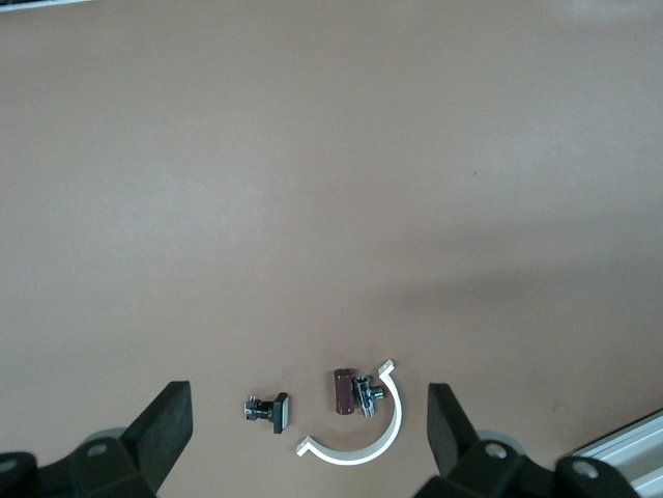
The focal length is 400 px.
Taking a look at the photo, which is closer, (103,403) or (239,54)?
(239,54)

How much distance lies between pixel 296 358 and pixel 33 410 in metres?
0.41

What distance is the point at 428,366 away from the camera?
0.61 metres

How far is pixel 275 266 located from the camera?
596 mm

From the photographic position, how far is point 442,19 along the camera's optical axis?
568 mm

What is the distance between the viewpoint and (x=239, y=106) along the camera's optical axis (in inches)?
22.66

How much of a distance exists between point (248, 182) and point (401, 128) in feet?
0.77

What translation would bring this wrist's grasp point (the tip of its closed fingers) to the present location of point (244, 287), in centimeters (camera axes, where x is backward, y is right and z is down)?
(-43.5, -12.3, -1.1)

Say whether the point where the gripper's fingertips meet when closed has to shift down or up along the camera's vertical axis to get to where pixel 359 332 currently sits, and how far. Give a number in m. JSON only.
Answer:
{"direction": "down", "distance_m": 0.057}

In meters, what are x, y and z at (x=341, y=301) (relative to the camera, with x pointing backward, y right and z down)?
(-0.602, 0.010, 0.072)

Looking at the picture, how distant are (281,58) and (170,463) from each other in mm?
560

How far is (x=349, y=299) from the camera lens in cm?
60.2

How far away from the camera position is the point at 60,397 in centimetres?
61.1

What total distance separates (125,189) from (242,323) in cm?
26.1

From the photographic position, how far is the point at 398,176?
587 mm

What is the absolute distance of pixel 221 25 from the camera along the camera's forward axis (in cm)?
56.5

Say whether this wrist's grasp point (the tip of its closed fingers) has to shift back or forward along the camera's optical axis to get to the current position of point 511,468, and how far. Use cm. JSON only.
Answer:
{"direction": "back", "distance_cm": 6.6}

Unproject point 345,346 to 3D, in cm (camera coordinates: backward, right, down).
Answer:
(-60.8, 1.6, 14.0)

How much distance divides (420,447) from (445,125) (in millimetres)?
491

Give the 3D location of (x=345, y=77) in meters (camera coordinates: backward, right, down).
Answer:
(-0.574, 0.015, -0.252)

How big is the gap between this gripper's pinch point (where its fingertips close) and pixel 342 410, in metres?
0.46

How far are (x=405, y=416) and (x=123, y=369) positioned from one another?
0.44m

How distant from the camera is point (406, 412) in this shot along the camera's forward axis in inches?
24.31

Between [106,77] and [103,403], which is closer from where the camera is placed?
[106,77]
